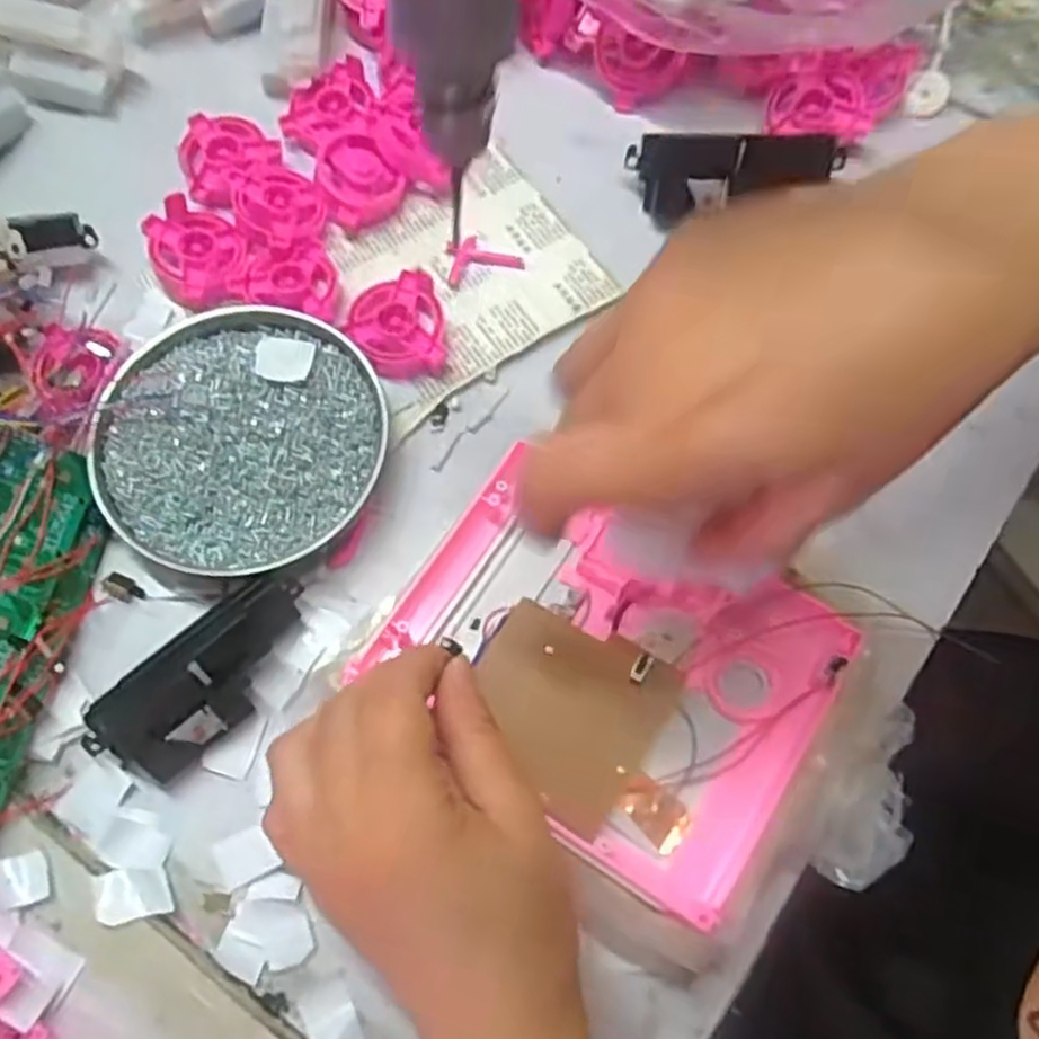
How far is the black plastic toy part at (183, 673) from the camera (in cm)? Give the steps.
Edge pixels: (99, 752), (298, 582)
Physical span ≈ 11.2 cm
Apparent span = √((298 − 99)² + (752 − 582)²) = 262 px
Focal length ≈ 850 px
Depth = focal length × physical span ÷ apparent span = 850 × 11.2 ÷ 262 = 36.3 cm
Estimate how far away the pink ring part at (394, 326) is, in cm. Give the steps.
Edge pixels: (403, 271), (402, 380)
Physical span ≈ 5.4 cm
Apparent span = √((403 − 402)² + (380 − 271)²) = 109 px
Depth = focal length × physical span ÷ apparent span = 850 × 5.4 ÷ 109 = 42.1 cm
